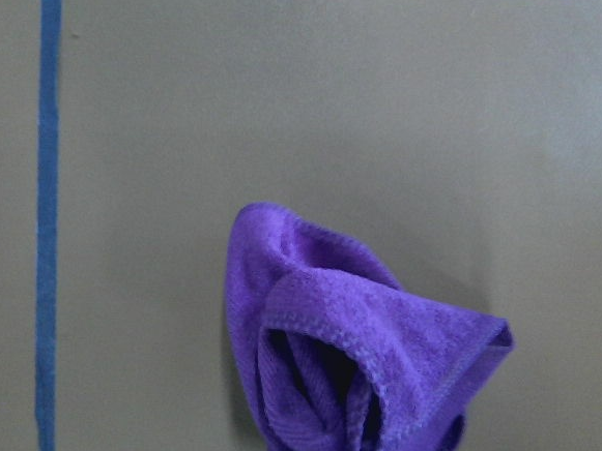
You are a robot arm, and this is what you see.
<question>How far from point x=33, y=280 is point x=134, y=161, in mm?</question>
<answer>~76 millimeters</answer>
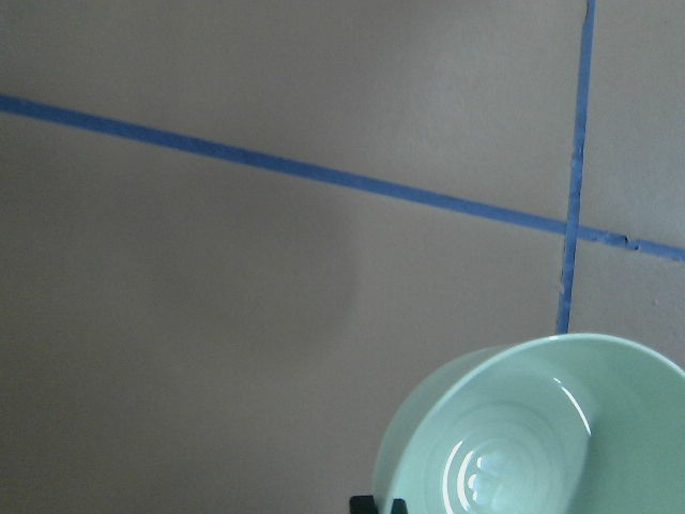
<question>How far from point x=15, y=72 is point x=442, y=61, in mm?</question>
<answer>~271 millimeters</answer>
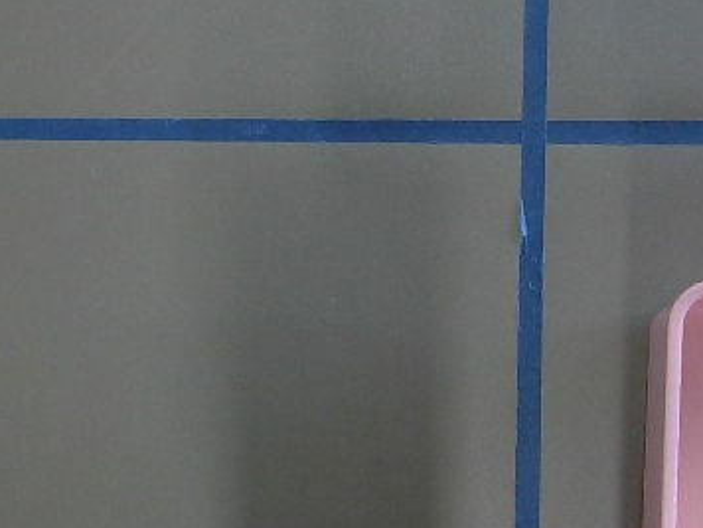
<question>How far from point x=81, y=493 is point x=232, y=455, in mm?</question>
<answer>~69 millimeters</answer>
